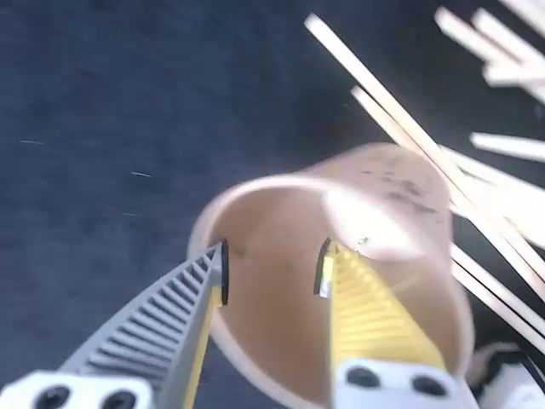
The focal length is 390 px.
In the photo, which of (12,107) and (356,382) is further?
(12,107)

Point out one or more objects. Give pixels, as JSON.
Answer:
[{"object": "cup", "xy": [383, 196]}]

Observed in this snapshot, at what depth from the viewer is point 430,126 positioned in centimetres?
16.7

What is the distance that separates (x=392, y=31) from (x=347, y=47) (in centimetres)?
1.8

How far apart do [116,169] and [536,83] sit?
0.627 ft

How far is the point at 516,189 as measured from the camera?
169 millimetres

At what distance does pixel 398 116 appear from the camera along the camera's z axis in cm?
16.7

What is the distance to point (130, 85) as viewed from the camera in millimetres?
181

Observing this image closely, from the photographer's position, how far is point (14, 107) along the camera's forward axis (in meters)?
0.20

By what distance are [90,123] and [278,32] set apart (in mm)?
100

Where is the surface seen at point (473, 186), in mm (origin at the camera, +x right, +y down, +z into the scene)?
(93, -6, 171)

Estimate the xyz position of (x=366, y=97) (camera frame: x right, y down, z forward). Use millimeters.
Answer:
(45, -44, 167)

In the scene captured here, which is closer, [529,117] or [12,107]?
[529,117]

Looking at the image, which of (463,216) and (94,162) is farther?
(94,162)

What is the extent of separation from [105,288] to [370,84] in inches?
6.93

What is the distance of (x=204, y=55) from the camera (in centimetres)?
17.2

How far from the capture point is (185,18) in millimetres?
168

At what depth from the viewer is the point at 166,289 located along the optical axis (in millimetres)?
105
